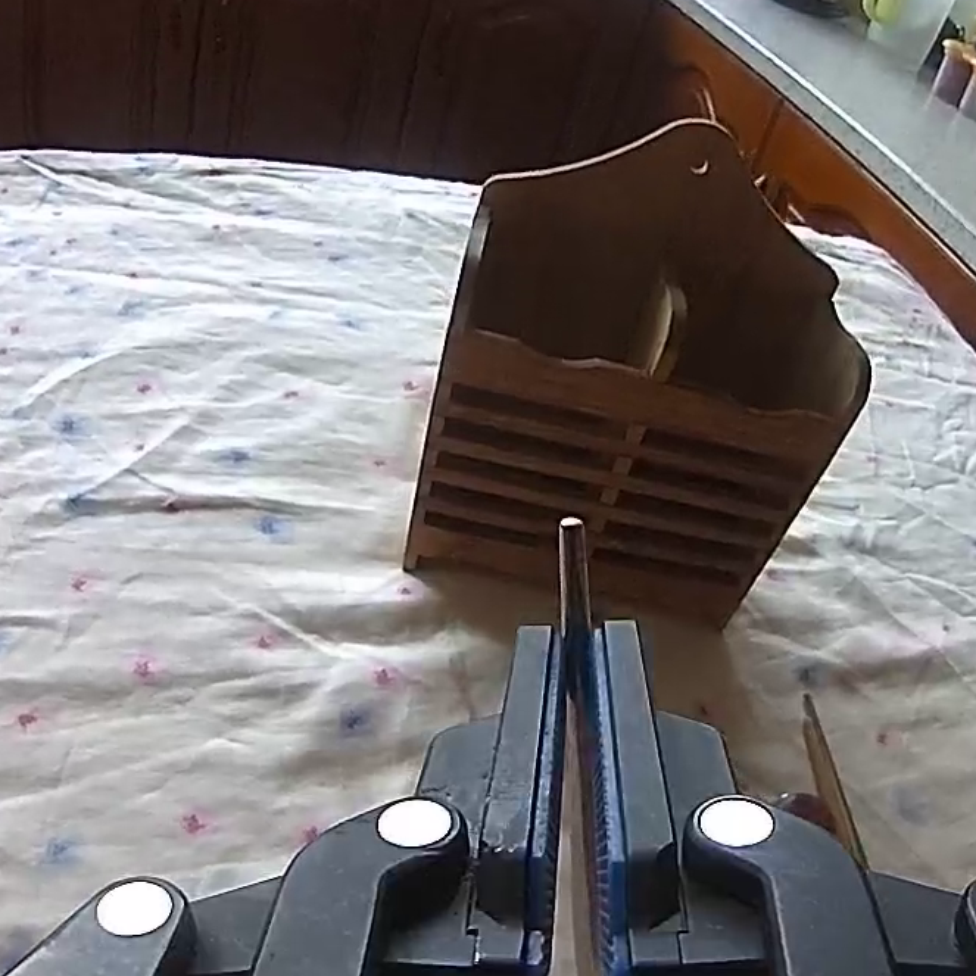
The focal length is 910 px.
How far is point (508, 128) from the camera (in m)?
1.469
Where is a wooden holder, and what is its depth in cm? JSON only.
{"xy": [641, 409], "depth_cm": 30.9}
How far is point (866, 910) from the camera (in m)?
0.064
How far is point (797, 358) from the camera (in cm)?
35.0
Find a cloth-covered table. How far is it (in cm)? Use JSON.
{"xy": [50, 393], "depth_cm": 36.9}
